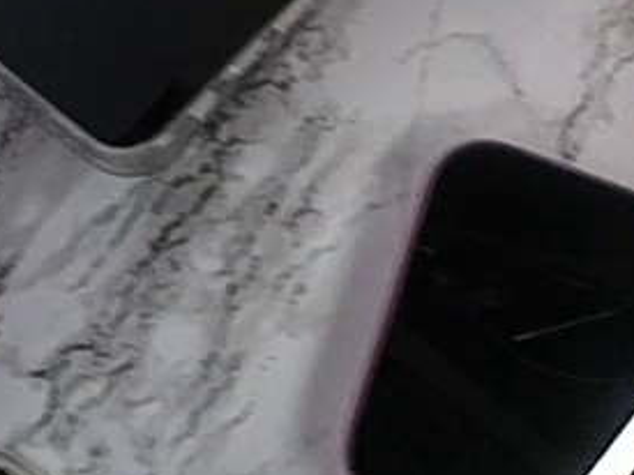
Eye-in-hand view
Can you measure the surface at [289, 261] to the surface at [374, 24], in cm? roughly 6.1 centimeters
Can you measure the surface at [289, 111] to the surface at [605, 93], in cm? roughly 7.4 centimeters
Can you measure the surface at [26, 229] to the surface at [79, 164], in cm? roughly 1.9 centimeters
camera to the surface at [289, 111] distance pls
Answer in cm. roughly 17.3 centimeters
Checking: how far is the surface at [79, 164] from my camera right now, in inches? roughly 6.8 inches
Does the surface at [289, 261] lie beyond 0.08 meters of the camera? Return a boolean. true
